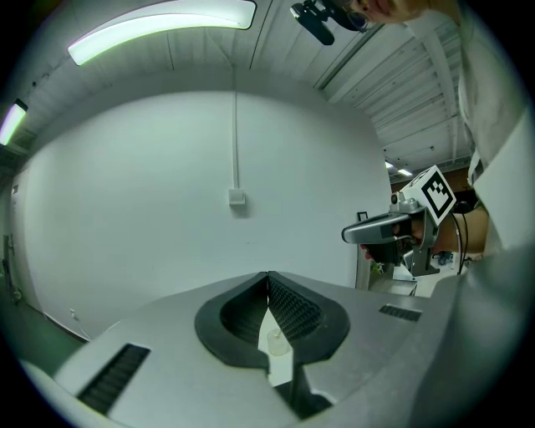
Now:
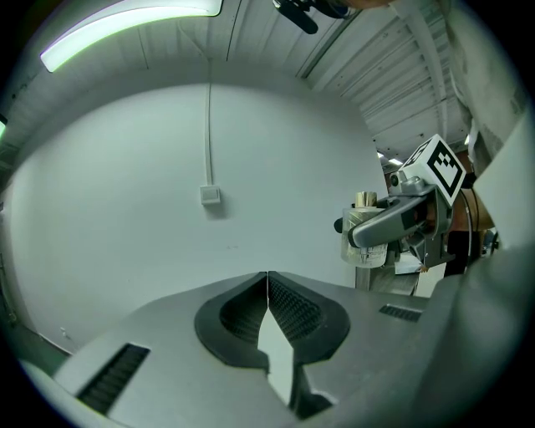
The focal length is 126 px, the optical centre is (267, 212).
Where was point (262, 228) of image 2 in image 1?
[278, 228]
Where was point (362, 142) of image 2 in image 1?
[372, 153]
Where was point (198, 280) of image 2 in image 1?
[219, 270]
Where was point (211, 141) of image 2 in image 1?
[237, 148]
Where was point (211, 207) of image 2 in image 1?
[236, 208]
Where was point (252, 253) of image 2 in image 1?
[268, 249]
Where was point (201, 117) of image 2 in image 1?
[228, 124]
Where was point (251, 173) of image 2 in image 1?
[271, 179]
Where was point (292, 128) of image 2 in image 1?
[308, 139]
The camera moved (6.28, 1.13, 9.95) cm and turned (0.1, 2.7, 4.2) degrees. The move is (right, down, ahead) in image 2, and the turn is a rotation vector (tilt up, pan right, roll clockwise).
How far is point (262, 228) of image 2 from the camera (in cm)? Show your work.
In image 1: (278, 228)
Lens distortion: small
Corrected for the turn = (278, 228) rotated by (-0.1, -2.7, -4.2) degrees = (273, 228)
Disparity in x = 273 - 262 = 11 px
Pixels from centre = 273 - 267 = 6 px
Depth = (focal length * move right - pixels from centre * move ahead) / disparity = (126 * 6.28 - 6 * 9.95) / 11 = (791.28 - 59.7) / 11 = 731.58 / 11 = 66.5 cm
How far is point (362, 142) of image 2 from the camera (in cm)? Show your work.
In image 1: (372, 153)
Lens distortion: too large to triangulate
Estimated depth ~ 115.5 cm
